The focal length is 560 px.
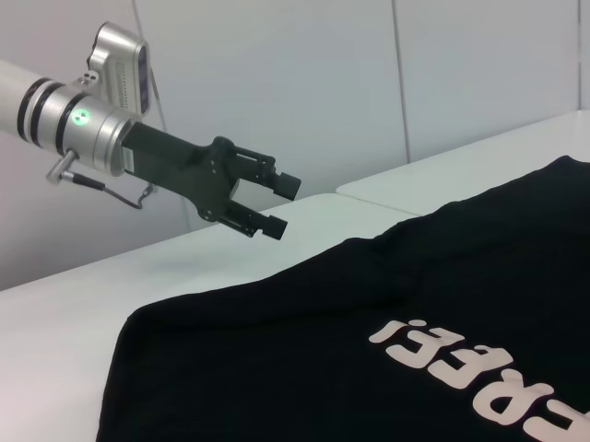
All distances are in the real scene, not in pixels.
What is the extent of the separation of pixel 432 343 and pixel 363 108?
57.7 centimetres

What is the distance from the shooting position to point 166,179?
0.517 m

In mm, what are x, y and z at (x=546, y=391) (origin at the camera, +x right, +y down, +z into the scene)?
(146, 101, 336)

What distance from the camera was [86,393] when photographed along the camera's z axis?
1.396 feet

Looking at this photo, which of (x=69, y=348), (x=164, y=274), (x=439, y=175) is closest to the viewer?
(x=69, y=348)

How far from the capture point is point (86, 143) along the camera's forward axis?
49.9 centimetres

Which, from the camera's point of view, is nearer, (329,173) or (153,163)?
(153,163)

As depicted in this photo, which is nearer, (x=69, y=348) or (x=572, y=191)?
(x=69, y=348)

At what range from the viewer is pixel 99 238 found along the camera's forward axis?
82.4 cm

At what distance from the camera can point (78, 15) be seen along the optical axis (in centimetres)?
74.8

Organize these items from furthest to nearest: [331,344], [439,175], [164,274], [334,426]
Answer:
[439,175], [164,274], [331,344], [334,426]

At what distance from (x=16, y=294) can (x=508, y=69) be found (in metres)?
0.847

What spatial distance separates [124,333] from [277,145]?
1.572ft

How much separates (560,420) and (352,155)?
658 millimetres

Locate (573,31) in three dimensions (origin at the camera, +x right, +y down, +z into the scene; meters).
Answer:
(0.492, -0.344, 1.015)

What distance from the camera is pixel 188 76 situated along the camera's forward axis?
32.07 inches

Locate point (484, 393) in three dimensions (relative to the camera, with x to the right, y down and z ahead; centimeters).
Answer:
(11.2, 10.4, 34.3)

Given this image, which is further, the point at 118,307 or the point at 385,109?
the point at 385,109

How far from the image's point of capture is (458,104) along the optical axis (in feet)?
3.189

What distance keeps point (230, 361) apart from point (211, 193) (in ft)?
0.546

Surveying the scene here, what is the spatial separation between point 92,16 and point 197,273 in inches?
15.55

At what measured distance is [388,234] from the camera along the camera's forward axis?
607 mm

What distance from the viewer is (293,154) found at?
89.3 centimetres
